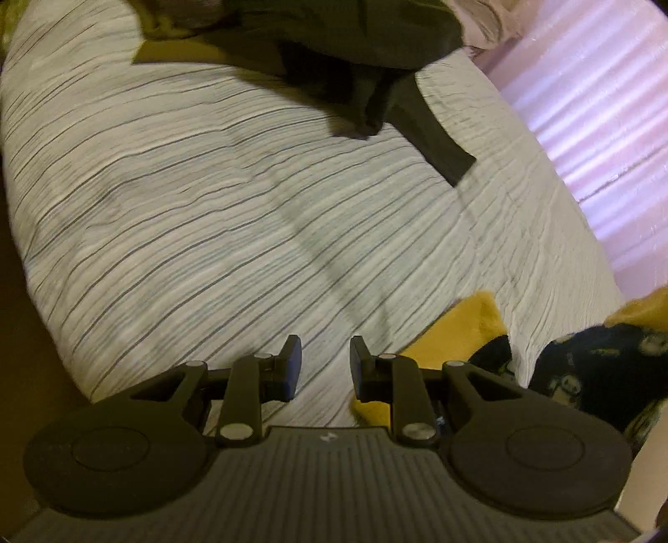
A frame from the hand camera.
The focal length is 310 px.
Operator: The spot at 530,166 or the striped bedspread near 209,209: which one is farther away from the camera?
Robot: The spot at 530,166.
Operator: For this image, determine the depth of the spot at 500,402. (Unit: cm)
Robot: 6.4 cm.
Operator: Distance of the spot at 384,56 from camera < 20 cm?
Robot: No.
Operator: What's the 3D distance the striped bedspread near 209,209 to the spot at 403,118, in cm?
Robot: 36.1 cm.
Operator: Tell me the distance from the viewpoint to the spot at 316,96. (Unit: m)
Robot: 0.331 m.
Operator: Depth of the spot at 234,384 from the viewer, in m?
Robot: 0.083 m.
